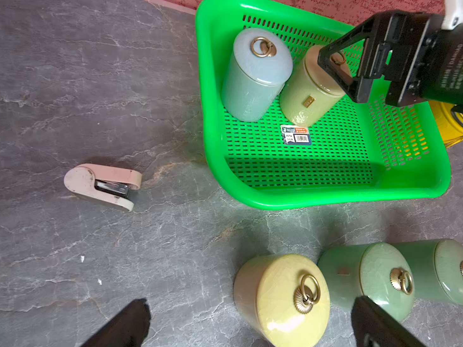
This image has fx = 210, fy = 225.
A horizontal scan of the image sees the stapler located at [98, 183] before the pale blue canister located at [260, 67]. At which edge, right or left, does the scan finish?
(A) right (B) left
A
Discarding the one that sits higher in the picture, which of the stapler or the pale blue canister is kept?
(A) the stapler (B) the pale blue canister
A
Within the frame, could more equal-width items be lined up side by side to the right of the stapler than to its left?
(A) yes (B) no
A
